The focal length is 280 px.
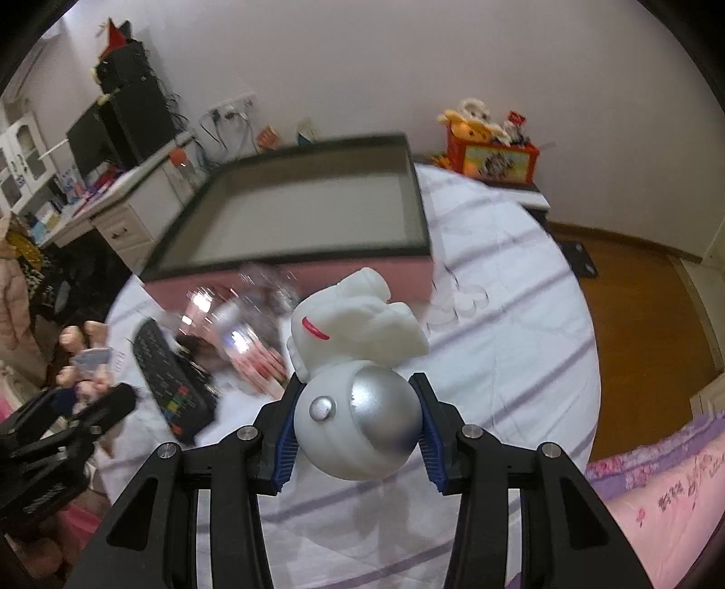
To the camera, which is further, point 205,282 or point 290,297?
point 205,282

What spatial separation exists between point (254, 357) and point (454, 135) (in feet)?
3.174

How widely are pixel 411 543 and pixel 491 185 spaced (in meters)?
1.051

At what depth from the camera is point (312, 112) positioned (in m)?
0.934

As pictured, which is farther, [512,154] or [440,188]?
[512,154]

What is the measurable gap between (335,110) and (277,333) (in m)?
1.106

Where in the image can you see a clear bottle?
(268, 290)

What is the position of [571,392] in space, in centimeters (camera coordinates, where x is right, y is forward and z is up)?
(15.9, 15.6, -6.1)

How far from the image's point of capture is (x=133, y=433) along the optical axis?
0.581 ft

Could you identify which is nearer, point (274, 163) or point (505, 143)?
point (274, 163)

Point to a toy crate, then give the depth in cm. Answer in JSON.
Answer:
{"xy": [492, 154], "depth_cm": 78.4}

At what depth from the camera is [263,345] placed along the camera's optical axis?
0.168 meters

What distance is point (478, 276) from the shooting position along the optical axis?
0.760 ft

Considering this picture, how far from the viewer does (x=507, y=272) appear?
22.9 cm

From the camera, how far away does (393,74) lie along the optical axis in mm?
775

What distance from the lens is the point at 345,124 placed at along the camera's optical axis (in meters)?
0.973

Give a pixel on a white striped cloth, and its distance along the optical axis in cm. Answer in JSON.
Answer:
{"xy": [499, 326], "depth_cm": 20.0}

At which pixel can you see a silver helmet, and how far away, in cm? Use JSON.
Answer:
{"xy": [358, 403], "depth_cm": 8.2}

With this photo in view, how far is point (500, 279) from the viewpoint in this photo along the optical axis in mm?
226

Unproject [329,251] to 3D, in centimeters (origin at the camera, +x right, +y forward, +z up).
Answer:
(-1.9, 19.1, 4.1)

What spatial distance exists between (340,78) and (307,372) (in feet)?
3.813
